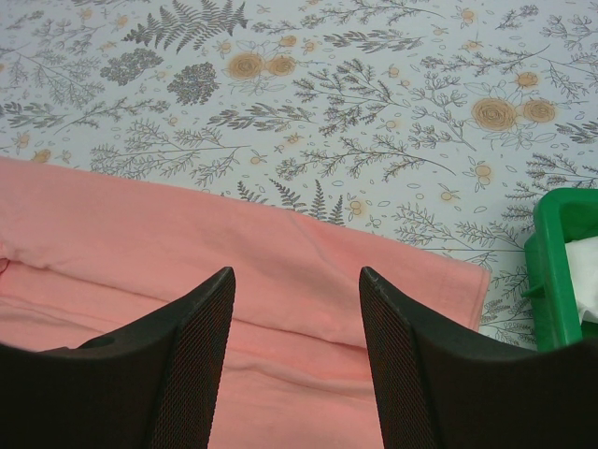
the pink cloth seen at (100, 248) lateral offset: Left 175 mm
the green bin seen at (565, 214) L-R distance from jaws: Right 182 mm
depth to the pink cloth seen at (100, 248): 322 mm
